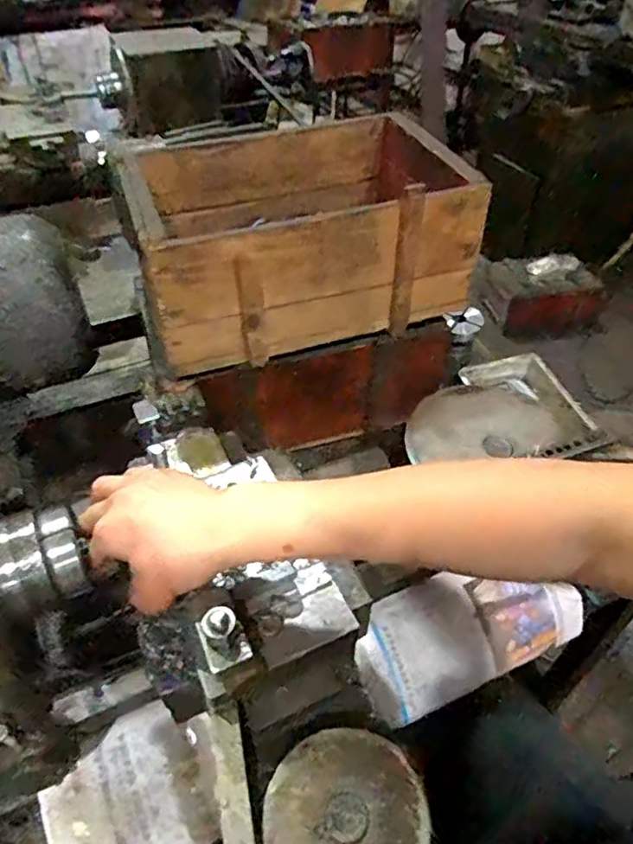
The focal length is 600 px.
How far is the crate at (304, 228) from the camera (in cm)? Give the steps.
Edges: (140, 264), (489, 207)
Physical size ≈ 41.0 cm
Size in the image = √((489 − 140)² + (264 − 207)²) = 354 px
Depth = focal length × physical size ÷ size in the image = 600 × 41.0 ÷ 354 = 69.5 cm
